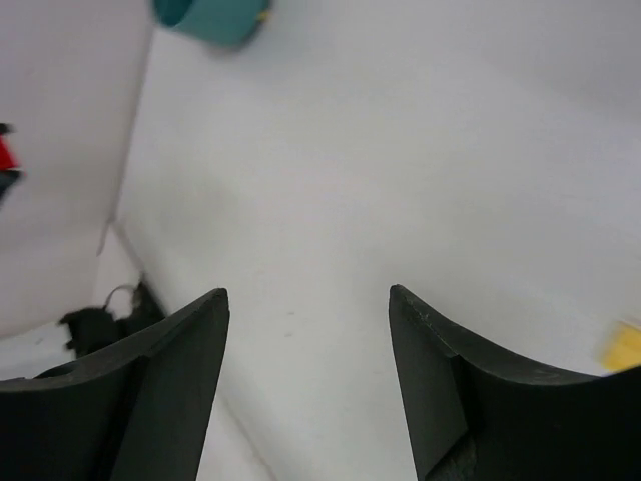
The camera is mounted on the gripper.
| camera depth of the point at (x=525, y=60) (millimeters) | 282 |
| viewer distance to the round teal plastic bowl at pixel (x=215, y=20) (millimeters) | 461 |
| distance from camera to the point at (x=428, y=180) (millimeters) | 337 |
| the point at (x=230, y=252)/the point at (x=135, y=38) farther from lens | point at (x=135, y=38) |
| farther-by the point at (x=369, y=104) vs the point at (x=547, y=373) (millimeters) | 304 |
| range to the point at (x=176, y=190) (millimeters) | 615 |
